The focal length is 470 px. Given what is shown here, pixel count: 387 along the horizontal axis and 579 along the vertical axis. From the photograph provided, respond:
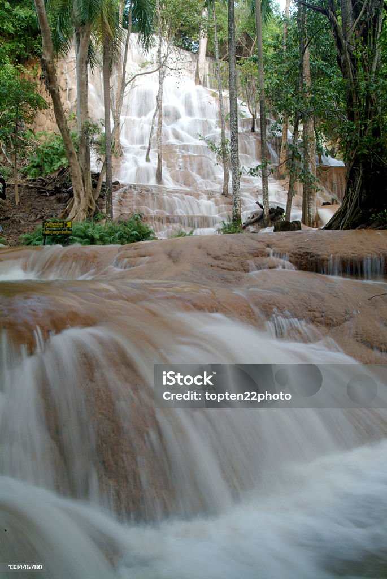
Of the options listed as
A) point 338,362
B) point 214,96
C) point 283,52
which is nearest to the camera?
point 338,362

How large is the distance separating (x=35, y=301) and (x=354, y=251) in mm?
4546

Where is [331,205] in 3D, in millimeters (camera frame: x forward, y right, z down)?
(17375, 5061, -3080)

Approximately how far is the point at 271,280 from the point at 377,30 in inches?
231

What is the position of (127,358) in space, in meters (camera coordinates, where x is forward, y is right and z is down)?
(3.34, -0.47, 0.48)

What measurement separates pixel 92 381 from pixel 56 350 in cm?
36

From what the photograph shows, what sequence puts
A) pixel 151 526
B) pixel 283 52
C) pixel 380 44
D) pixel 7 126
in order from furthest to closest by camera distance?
1. pixel 7 126
2. pixel 283 52
3. pixel 380 44
4. pixel 151 526

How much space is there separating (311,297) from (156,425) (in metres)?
2.88

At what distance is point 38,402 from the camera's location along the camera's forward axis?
2.87 m

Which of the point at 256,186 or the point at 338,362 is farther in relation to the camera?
the point at 256,186

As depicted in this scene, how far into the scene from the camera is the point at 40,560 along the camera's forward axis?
210 centimetres

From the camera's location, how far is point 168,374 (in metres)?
3.33

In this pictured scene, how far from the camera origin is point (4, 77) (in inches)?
669

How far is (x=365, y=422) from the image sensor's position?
3945 mm

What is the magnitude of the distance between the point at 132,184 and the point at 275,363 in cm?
1595

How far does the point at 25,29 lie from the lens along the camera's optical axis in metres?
23.4

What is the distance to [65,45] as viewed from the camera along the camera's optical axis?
15.6 m

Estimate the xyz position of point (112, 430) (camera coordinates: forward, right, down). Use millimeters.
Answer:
(2875, -491, 856)

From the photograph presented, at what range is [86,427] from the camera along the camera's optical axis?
285 centimetres

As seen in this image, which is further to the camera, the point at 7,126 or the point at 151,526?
the point at 7,126

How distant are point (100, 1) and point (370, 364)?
42.2 ft

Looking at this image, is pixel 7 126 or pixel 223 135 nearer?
pixel 7 126

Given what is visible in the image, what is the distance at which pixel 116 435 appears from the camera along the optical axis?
286cm
